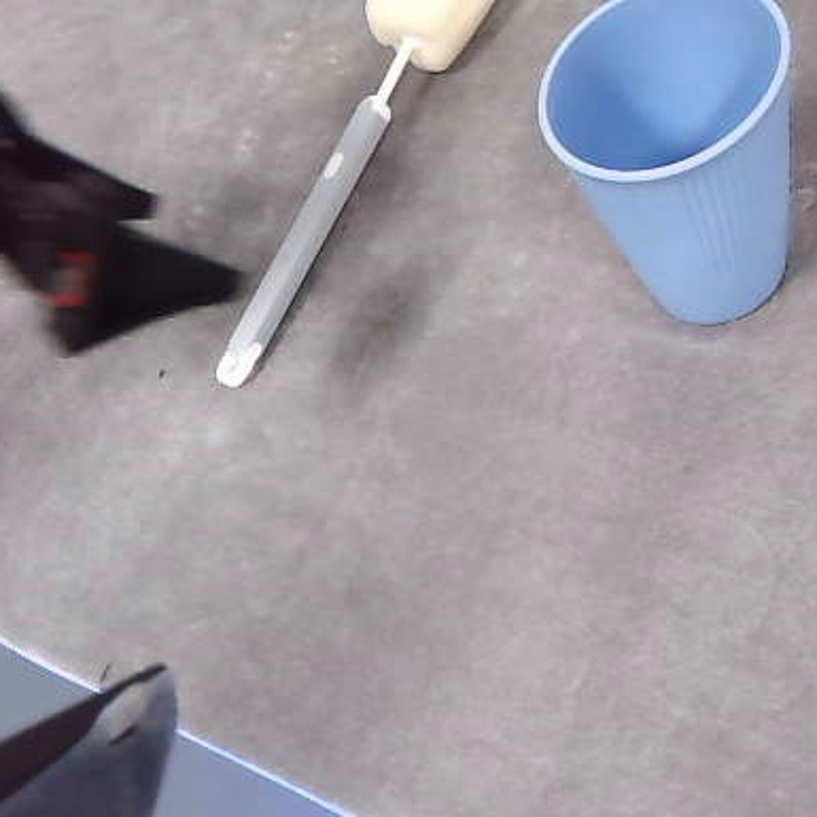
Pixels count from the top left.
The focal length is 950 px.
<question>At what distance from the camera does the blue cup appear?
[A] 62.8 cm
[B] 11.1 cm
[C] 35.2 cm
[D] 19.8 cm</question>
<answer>[C] 35.2 cm</answer>
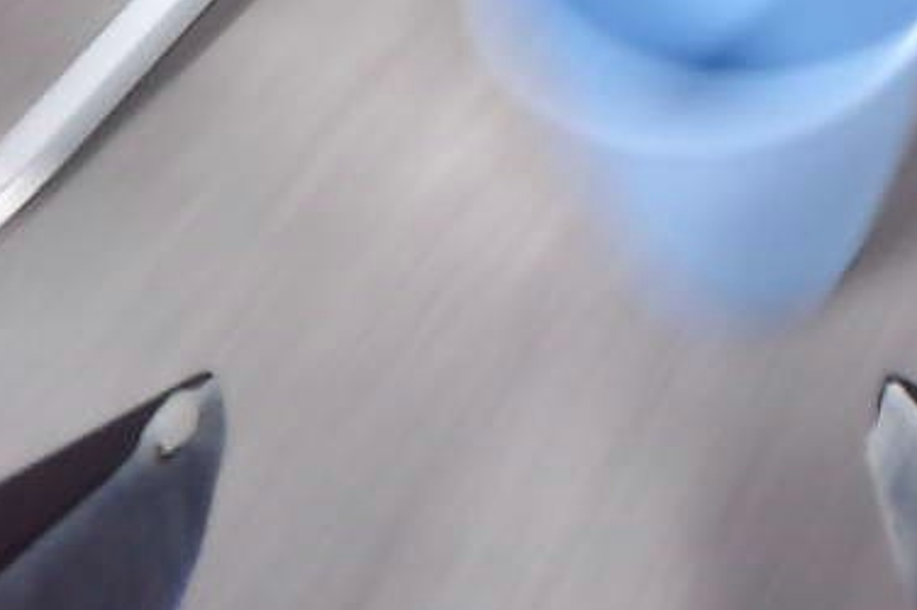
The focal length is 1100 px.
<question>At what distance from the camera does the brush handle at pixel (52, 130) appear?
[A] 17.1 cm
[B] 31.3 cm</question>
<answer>[B] 31.3 cm</answer>
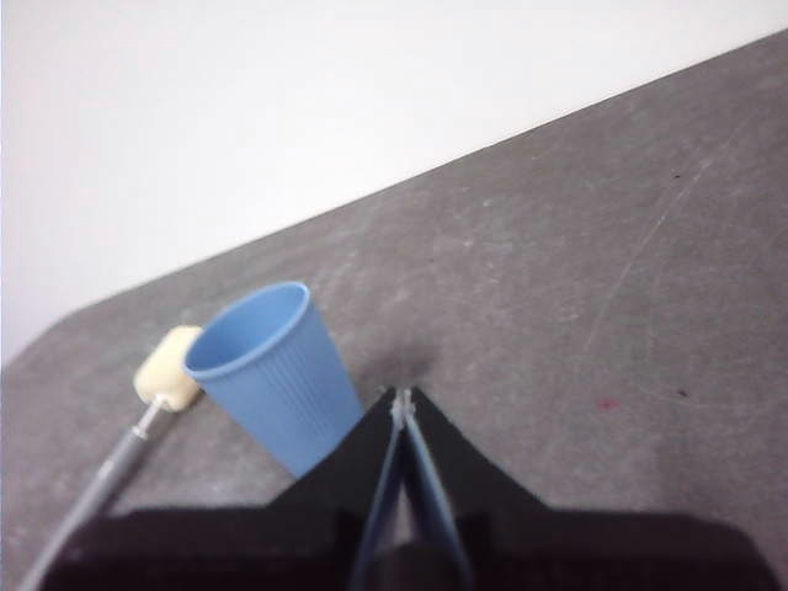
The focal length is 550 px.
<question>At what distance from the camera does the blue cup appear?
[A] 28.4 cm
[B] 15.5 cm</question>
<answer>[A] 28.4 cm</answer>
